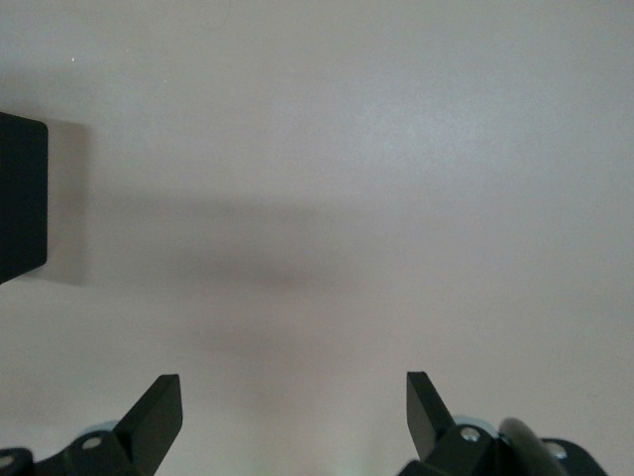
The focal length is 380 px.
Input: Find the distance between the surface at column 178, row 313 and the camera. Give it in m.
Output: 0.608 metres.
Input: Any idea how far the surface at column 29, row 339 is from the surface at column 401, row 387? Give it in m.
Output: 0.622 metres.
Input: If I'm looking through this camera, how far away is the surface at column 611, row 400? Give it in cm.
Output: 57.5 centimetres.
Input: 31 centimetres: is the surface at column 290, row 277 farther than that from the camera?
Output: Yes.
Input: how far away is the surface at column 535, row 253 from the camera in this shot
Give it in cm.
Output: 54.6 centimetres.
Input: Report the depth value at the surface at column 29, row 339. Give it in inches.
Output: 25.2 inches.
